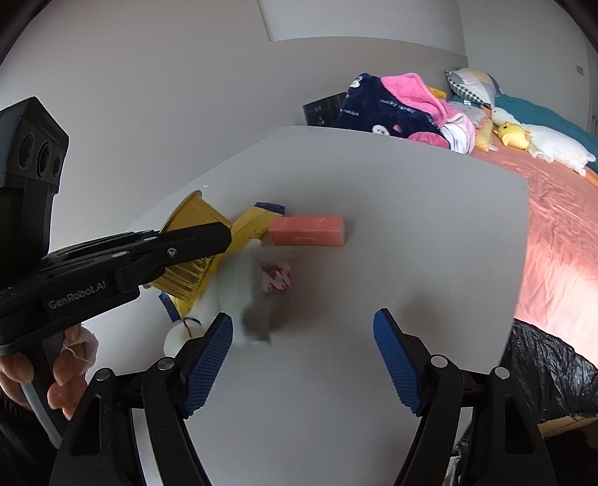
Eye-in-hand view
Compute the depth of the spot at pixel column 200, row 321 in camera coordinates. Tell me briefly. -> About 5.9 inches from the camera.
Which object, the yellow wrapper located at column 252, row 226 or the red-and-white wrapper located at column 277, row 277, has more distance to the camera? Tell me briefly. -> the yellow wrapper
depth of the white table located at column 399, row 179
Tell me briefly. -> It's about 10.1 inches away.
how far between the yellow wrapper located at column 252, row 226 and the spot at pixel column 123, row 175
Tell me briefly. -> approx 11.3 inches
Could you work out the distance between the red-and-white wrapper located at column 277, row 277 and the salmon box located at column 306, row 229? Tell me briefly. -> I get 2.1 inches.
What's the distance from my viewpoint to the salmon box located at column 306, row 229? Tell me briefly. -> It's 7.9 inches away.
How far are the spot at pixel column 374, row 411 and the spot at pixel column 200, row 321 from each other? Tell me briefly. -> Roughly 5.0 inches in a straight line.
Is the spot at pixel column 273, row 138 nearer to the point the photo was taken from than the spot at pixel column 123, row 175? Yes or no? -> no
